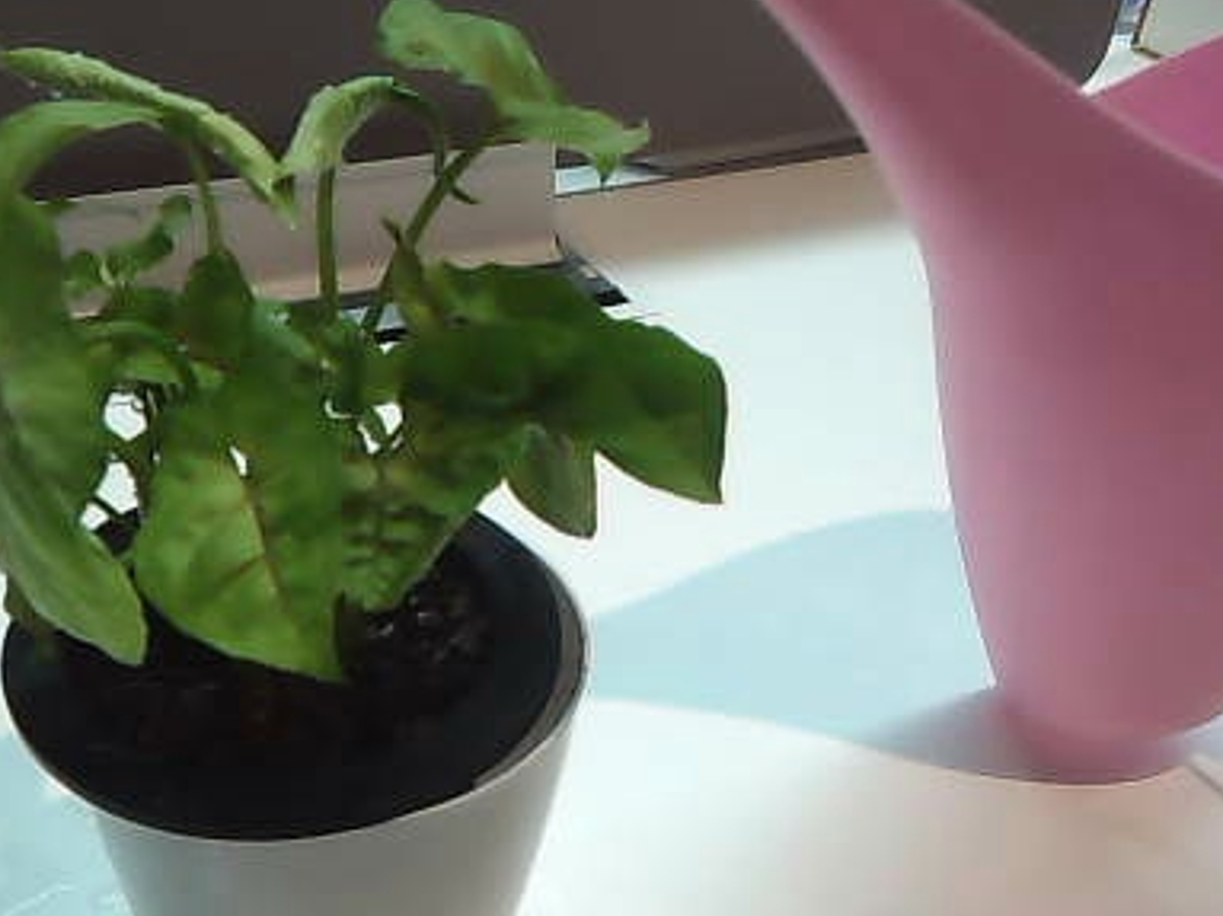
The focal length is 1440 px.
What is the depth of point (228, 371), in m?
0.269
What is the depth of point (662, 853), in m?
0.469
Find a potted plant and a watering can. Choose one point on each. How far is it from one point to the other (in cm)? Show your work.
Potted plant: at (282, 643), depth ≈ 22.8 cm
Watering can: at (1170, 260), depth ≈ 36.1 cm
Offset in the image plane ≈ 22.7 cm
Depth offset = 36.1 − 22.8 = 13.3 cm
Total distance = √(offset in the image plane² + depth offset²) = √(22.7² + 13.3²) = 26.3 cm
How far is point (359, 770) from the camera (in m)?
0.312
